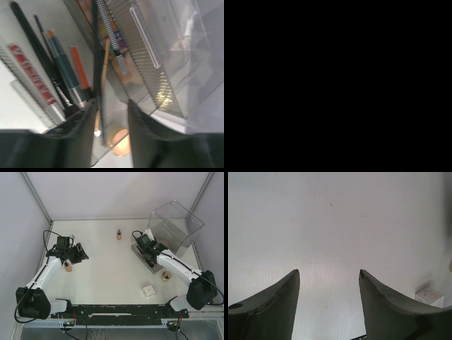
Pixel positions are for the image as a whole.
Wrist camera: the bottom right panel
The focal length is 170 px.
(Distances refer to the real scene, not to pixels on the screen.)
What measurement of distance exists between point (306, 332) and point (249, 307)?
290 millimetres

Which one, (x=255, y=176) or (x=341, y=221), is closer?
(x=255, y=176)

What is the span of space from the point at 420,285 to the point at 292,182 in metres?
0.426

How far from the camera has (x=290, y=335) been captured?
0.371 feet

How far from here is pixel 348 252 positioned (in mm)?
312

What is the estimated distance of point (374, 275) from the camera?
0.371m

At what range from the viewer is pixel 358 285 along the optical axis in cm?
35.5

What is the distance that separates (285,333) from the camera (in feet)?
0.323

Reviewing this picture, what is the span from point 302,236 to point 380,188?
164 mm

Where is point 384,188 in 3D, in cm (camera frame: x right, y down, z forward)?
(7.9, -12.2, 30.5)

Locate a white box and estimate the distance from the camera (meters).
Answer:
(430, 295), 0.470 meters

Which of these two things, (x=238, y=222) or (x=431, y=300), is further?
(x=431, y=300)

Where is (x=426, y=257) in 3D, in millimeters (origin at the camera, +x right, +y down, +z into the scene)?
(223, 3, 449)

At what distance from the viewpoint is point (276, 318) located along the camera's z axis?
8.3cm

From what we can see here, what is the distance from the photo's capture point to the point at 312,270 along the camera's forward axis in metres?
0.287

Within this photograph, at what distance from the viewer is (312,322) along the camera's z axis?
1.072 ft

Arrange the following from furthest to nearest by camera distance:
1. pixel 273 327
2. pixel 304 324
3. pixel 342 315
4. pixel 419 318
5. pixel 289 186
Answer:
pixel 342 315, pixel 304 324, pixel 289 186, pixel 273 327, pixel 419 318

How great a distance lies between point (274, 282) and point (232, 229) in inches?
3.83
